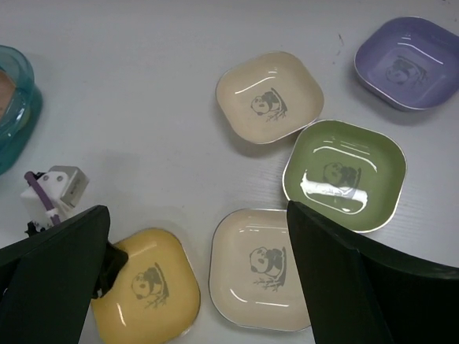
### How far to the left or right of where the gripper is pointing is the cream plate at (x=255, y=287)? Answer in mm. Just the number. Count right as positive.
67

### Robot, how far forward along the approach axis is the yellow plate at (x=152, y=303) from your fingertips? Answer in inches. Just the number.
1.9

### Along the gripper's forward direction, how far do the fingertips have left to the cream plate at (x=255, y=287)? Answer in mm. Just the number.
62

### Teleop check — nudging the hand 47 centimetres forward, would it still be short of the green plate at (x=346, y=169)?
No.

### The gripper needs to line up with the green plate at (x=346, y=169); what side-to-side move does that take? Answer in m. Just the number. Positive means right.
0.200

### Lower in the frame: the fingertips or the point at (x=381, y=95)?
The fingertips.

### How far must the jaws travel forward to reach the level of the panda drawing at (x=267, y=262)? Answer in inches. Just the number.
3.6

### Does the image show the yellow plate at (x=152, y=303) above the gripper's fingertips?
No.

